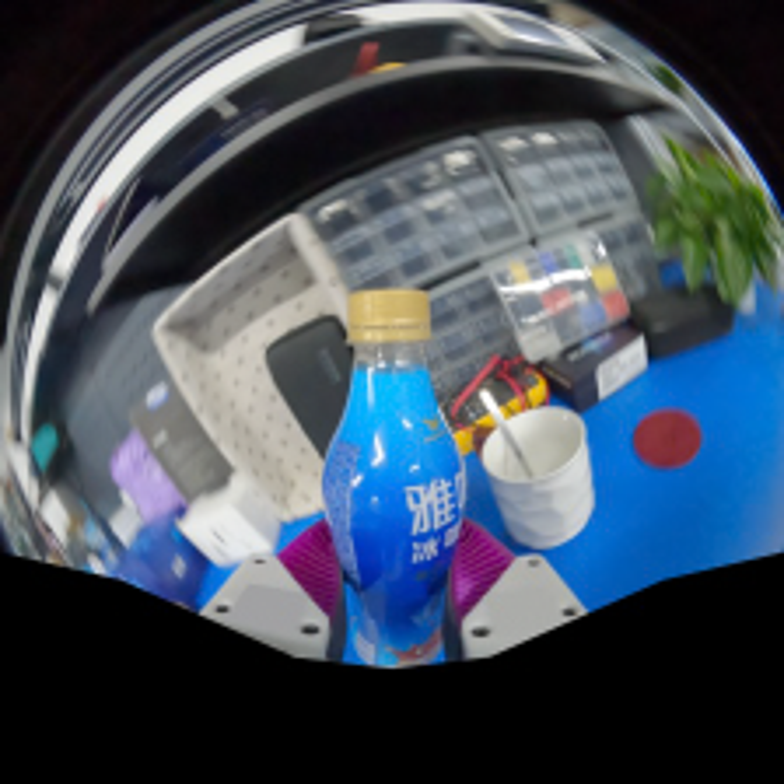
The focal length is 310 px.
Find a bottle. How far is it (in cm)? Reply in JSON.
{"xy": [393, 467], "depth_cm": 8.5}
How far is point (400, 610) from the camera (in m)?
0.096
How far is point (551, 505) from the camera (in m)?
0.176
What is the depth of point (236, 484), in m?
0.407
